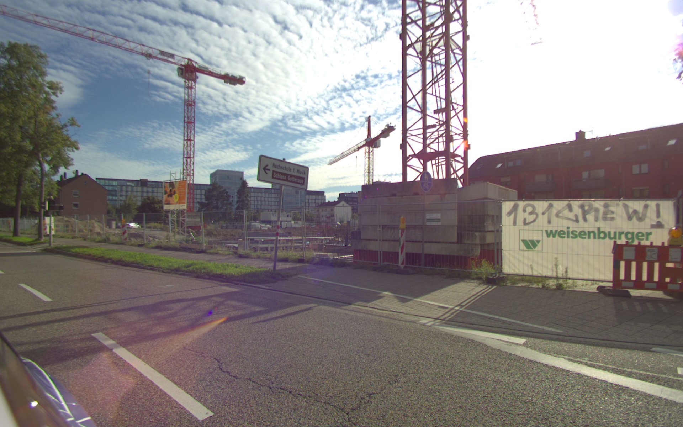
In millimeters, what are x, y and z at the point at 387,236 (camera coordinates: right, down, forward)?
(1902, 876, 13040)

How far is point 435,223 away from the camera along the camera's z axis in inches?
384

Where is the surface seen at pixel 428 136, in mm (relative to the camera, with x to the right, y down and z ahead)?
(4122, -3275, 15799)

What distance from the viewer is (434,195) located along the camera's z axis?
11853 mm

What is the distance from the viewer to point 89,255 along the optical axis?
16.7 m

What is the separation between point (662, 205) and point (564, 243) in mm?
45841

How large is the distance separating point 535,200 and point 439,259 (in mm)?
6258

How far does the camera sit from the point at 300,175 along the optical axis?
1057 centimetres

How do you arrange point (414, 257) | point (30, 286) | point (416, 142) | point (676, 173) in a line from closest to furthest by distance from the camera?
point (30, 286) → point (414, 257) → point (416, 142) → point (676, 173)

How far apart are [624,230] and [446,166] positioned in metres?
7.92

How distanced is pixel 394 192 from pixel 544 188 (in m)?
45.7

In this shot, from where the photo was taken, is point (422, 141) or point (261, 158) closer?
point (261, 158)

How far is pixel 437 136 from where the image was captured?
13.7 m

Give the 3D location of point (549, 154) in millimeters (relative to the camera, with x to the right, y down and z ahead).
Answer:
(30697, -8007, 51007)

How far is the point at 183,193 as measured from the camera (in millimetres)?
24228

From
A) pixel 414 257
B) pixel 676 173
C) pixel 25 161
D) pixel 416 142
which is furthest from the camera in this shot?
pixel 676 173

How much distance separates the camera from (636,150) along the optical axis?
43475 millimetres

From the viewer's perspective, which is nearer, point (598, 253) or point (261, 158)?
point (598, 253)

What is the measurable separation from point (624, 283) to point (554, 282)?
1421 mm

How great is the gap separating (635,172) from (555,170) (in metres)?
8.92

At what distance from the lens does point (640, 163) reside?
4222 cm

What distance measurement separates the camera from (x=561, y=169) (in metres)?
49.2

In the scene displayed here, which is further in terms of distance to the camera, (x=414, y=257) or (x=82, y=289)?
(x=414, y=257)
